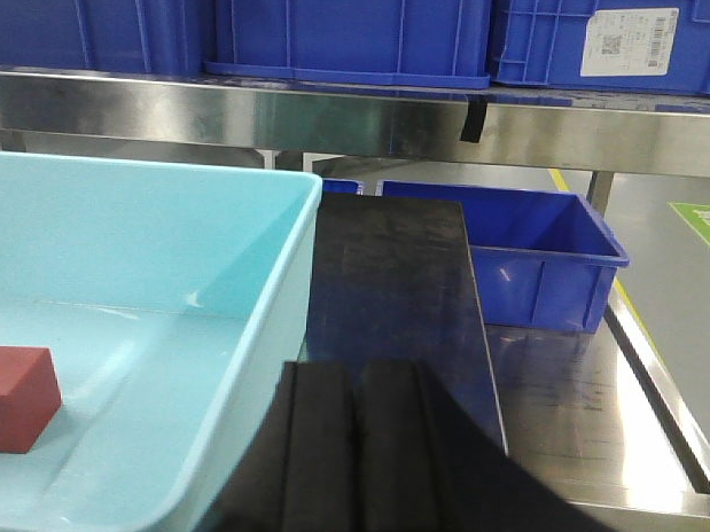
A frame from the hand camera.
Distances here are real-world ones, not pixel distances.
| direct distance the spot at pixel column 78, row 366–the spot at pixel column 519, row 298 | 36.8 in |
| camera-nearest of the spot at pixel column 519, row 298 and the spot at pixel column 20, row 247 | the spot at pixel column 20, row 247 |
| viewer distance to the spot at pixel column 436, row 456 | 3.3 in |
| farther from lens, the spot at pixel column 350, row 336 or the spot at pixel column 204, row 109 | the spot at pixel column 204, row 109 |
| viewer distance to the spot at pixel column 285, row 175 | 13.0 in |
| lens-to-spot at pixel column 78, row 366 distance | 12.5 in |
| spatial distance the spot at pixel column 350, row 336 to the spot at pixel column 285, row 175 | 4.4 in |
